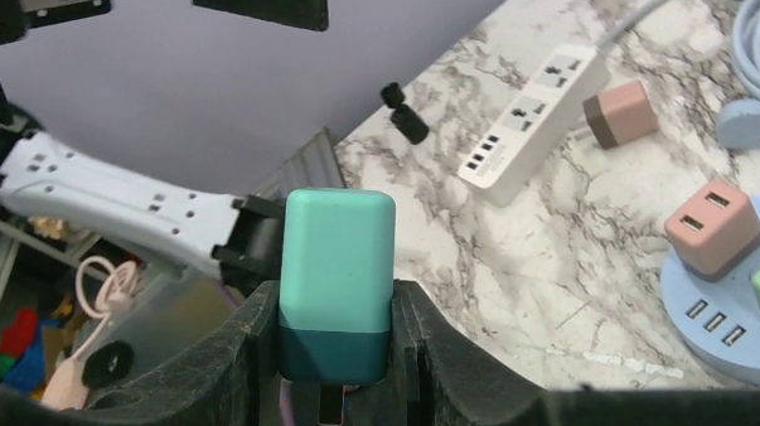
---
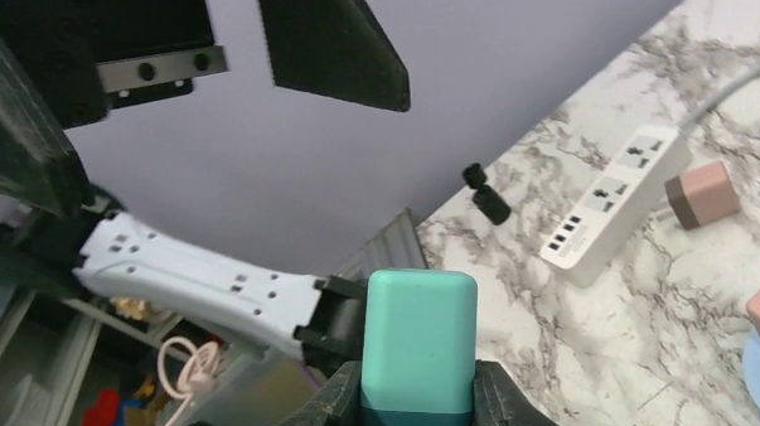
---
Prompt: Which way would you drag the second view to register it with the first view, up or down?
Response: up

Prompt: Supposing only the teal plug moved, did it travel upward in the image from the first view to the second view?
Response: no

